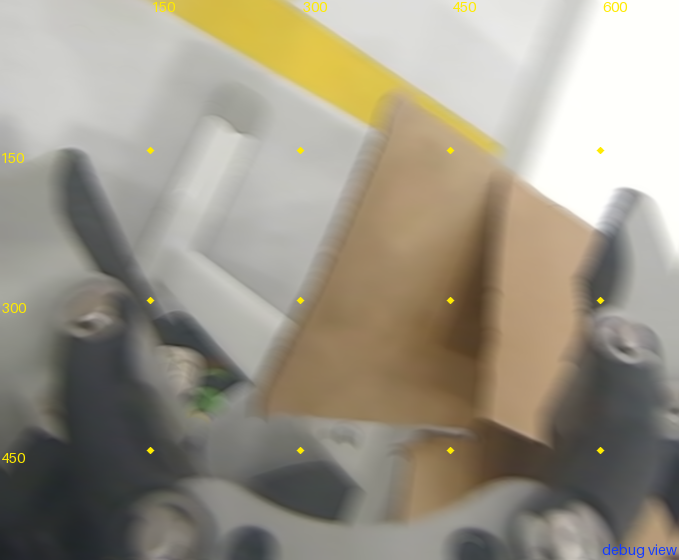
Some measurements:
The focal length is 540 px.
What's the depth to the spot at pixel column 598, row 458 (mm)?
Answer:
approx. 72 mm
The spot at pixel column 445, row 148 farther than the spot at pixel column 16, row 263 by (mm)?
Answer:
approx. 58 mm
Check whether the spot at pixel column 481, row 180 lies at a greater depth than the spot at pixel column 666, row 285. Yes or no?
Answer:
yes
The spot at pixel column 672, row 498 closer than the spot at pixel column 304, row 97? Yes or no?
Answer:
yes
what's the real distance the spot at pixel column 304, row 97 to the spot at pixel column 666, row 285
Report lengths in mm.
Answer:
approx. 737 mm
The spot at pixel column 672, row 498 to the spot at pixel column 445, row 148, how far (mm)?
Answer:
approx. 98 mm
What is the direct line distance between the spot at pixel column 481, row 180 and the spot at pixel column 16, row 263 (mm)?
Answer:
approx. 120 mm
